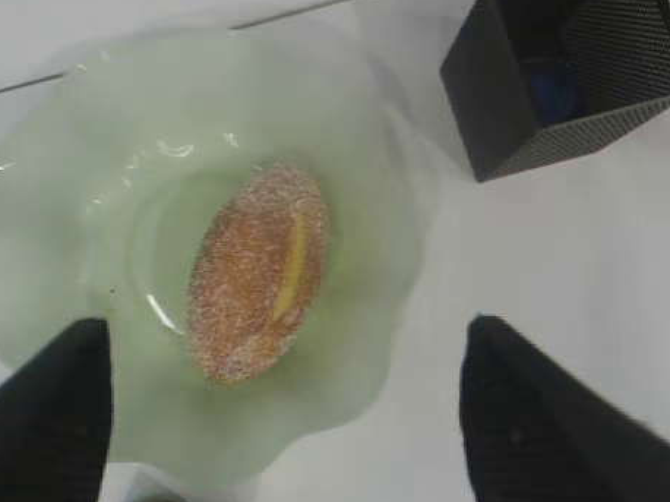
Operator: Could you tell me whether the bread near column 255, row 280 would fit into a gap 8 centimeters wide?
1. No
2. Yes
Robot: 2. Yes
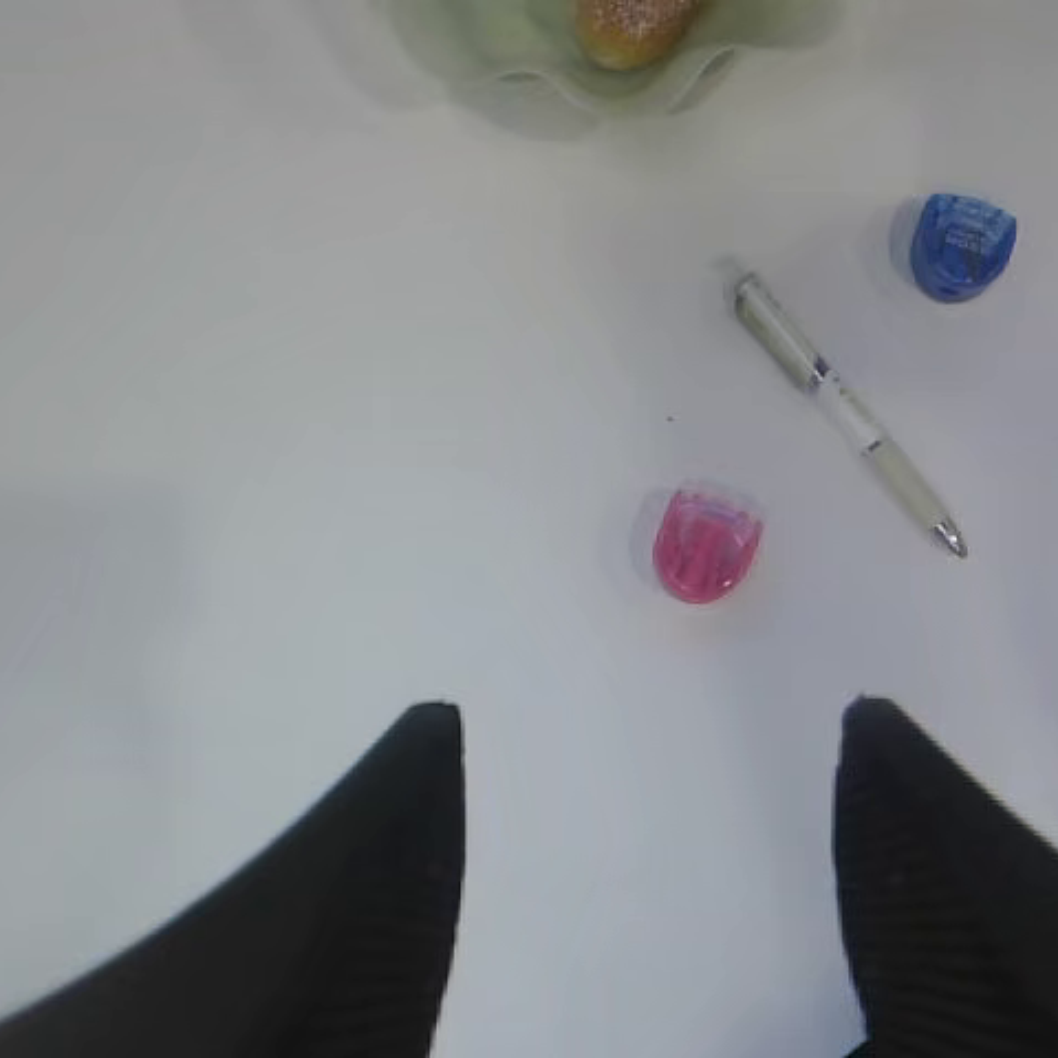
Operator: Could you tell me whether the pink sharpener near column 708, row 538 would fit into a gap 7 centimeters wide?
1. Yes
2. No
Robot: 1. Yes
